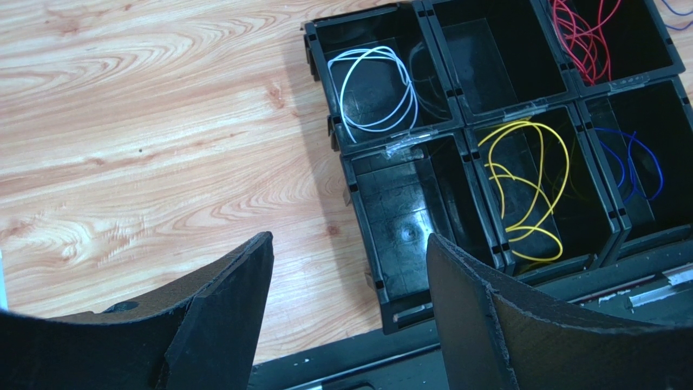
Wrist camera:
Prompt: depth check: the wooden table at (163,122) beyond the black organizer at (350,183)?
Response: yes

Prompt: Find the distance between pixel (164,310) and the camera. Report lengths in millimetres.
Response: 69 millimetres, roughly.

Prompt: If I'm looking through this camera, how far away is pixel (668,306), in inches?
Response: Estimated at 15.9 inches.

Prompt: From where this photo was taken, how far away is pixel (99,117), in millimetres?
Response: Estimated at 395 millimetres.

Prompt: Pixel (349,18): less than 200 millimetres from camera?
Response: no

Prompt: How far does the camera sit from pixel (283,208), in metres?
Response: The camera is 0.392 metres from pixel (283,208).

